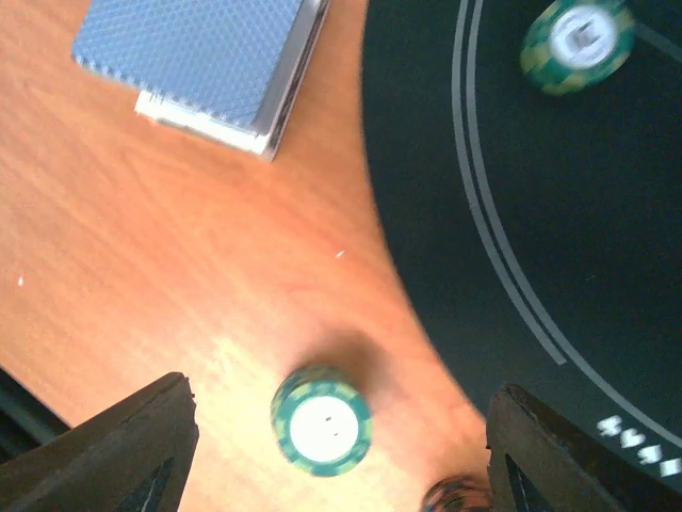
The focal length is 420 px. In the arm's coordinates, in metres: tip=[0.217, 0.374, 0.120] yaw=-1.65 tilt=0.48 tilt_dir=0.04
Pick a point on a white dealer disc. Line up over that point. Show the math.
White dealer disc: at (325, 427)
Going straight down, the gripper lands at: (361, 332)
Error right in the image: about -0.013 m
Error up in the image: about -0.033 m
Image right, in the arm's axes = (cos(yaw), sin(yaw)) = (cos(-1.65), sin(-1.65)) = (-0.079, -0.997)
Image up, in the arm's axes = (-sin(yaw), cos(yaw)) = (0.997, -0.079)
Move = error right * image right + error up * image up = -0.013 * (-0.079, -0.997) + (-0.033) * (0.997, -0.079) = (-0.032, 0.016) m
Goal = tip + move = (0.217, 0.374) + (-0.032, 0.016) = (0.185, 0.390) m
Distance to move = sqrt((-0.032)^2 + 0.016^2) = 0.036 m
Lined up before moving (within 0.02 m)? 0.036 >= 0.02, so no
